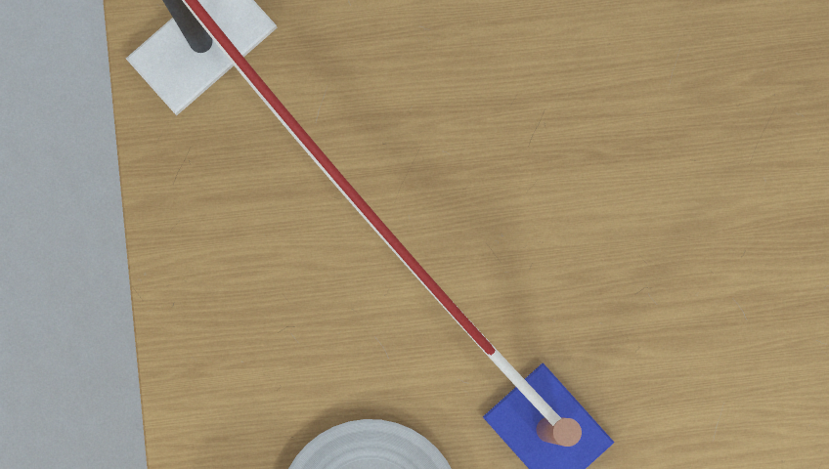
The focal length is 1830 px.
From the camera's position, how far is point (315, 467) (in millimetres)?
1648

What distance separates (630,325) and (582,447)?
0.393 ft

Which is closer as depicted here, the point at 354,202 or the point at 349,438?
the point at 354,202

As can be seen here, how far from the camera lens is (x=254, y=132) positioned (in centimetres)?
168.9

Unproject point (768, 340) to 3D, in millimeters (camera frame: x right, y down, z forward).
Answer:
(323, 97, 1672)

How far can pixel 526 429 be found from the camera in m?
1.649

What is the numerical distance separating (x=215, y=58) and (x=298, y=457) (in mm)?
372

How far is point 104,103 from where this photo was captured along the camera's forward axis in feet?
8.623

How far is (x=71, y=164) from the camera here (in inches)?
103.14

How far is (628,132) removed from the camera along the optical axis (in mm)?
1690

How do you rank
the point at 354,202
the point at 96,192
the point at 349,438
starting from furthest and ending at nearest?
1. the point at 96,192
2. the point at 349,438
3. the point at 354,202

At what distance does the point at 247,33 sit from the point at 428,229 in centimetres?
24.4

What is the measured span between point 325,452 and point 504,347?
18.9cm

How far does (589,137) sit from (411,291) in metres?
0.217

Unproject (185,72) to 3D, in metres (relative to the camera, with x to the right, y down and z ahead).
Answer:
(-0.210, -0.148, 1.679)

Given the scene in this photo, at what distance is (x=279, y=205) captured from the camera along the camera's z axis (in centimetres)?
168.3

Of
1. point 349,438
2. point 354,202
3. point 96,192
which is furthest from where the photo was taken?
point 96,192

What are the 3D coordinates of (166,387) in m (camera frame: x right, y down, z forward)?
(-0.225, 0.139, 1.666)

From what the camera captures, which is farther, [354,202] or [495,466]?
[495,466]

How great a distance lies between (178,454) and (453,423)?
0.821 ft

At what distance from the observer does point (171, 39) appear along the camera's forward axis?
1.682 m

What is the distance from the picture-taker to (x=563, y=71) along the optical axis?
169.5 cm

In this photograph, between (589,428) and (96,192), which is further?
(96,192)
